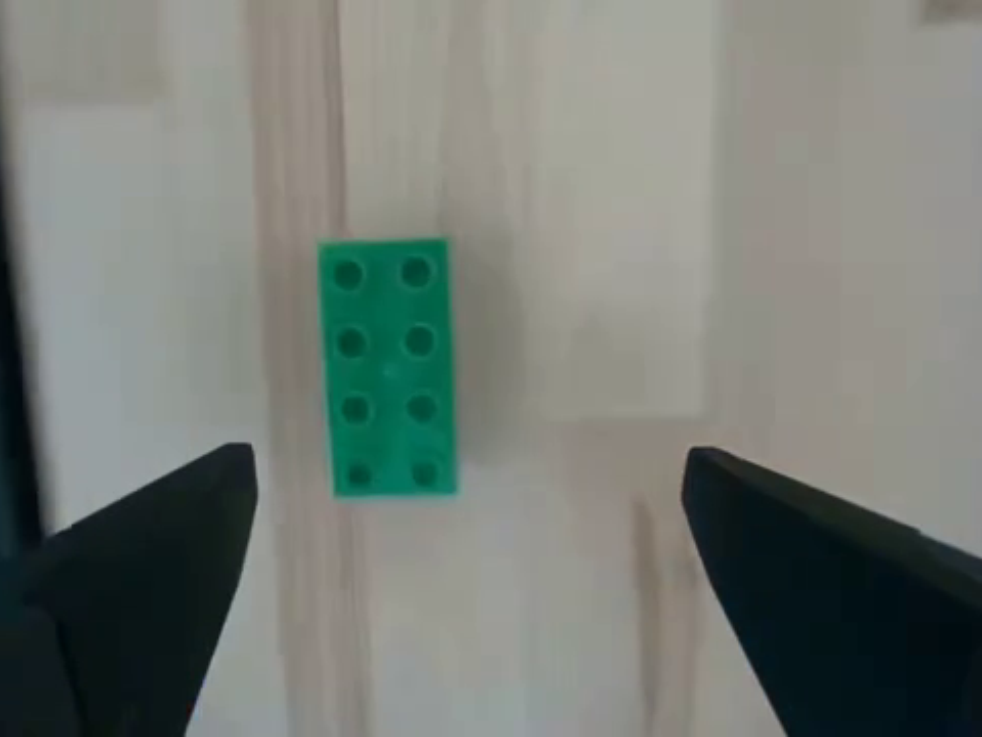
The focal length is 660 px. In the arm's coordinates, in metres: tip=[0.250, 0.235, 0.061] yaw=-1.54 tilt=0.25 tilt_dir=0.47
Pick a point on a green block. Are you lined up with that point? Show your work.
Green block: at (385, 279)
Where the gripper would land: (479, 395)
Offset right in the image ~ -0.022 m
Offset up in the image ~ 0.032 m
Image right, in the arm's axes = (cos(yaw), sin(yaw)) = (cos(-1.54), sin(-1.54)) = (0.031, -1.000)
Image up, in the arm's axes = (-sin(yaw), cos(yaw)) = (1.000, 0.031)
Move = offset right * image right + offset up * image up = -0.022 * (0.031, -1.000) + 0.032 * (1.000, 0.031) = (0.031, 0.023) m
New position = tip + move = (0.250, 0.235) + (0.031, 0.023) = (0.281, 0.258) m
Length of the move = sqrt(0.031**2 + 0.023**2) = 0.039 m
Lined up (within 0.02 m)? 0.039 >= 0.02, so no
